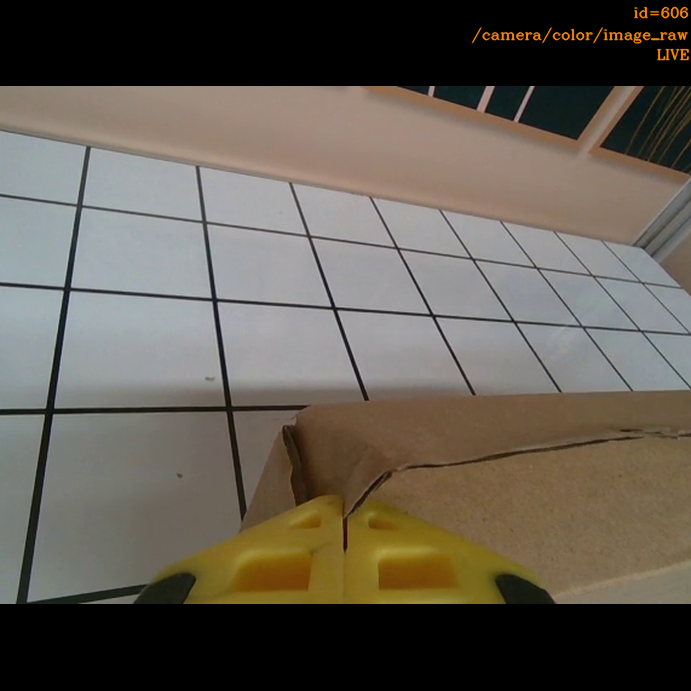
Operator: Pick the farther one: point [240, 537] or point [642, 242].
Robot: Point [642, 242].
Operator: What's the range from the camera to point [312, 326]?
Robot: 14.9 inches.
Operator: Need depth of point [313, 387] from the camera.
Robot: 13.3 inches.
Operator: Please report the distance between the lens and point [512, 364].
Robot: 17.2 inches.
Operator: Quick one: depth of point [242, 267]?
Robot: 15.7 inches.
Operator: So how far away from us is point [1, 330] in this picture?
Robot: 11.1 inches.
